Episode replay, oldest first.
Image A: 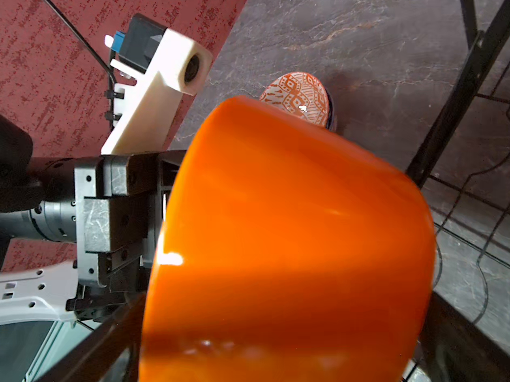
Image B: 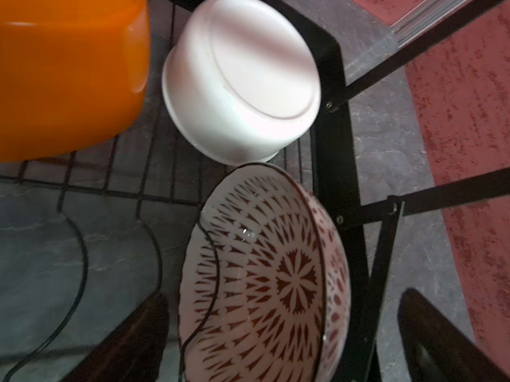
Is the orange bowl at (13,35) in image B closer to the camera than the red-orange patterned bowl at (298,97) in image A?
Yes.
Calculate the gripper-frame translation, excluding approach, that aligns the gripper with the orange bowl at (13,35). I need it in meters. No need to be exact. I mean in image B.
Left by 0.08m, up by 0.08m.
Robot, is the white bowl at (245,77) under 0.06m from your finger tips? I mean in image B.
No.
